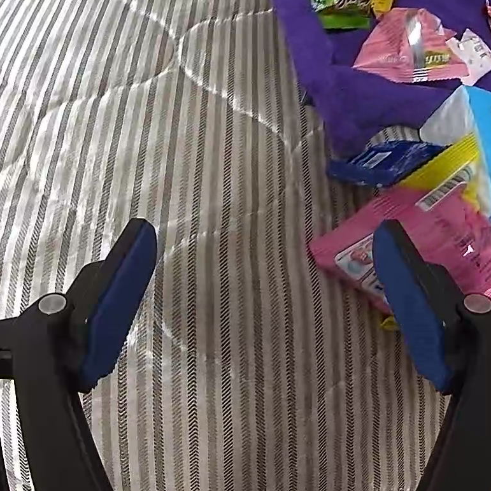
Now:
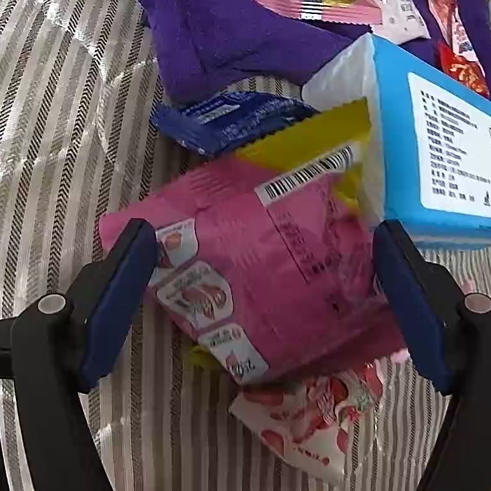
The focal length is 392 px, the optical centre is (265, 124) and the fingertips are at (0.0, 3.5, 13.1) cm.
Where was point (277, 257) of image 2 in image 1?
[439, 241]
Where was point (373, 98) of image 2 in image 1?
[475, 131]
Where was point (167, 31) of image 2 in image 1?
[331, 109]
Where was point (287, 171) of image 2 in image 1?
[434, 188]
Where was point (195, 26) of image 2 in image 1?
[348, 102]
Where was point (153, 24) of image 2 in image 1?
[318, 105]
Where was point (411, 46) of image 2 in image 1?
[488, 79]
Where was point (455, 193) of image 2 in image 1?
out of view
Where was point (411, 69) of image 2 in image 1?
out of view
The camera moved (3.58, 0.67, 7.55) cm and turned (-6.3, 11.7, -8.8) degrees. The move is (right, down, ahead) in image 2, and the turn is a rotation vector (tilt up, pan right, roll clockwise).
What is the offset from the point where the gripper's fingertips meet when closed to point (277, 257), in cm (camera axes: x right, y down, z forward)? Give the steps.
Match in image 1: (439, 241)
Lens distortion: too large to triangulate
Estimated depth ≈ 10.5 cm
Right of the camera ≈ 0.4 cm
Down from the camera ≈ 3.7 cm
From the fingertips = (right, down, depth) - fingertips = (0.4, 3.7, 10.5) - (0.0, 3.5, 13.1) = (0.4, 0.2, -2.6) cm
If I closed now, would that point be between the fingertips? maybe
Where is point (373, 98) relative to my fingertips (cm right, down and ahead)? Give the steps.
Match in image 1: (475, 131)
Lens distortion: too large to triangulate
Estimated depth ≈ 16.0 cm
Right of the camera ≈ 4.6 cm
Down from the camera ≈ -1.1 cm
From the fingertips = (right, down, depth) - fingertips = (4.6, -1.1, 16.0) - (0.0, 3.5, 13.1) = (4.6, -4.6, 2.9) cm
If I closed now, would that point be between the fingertips? no
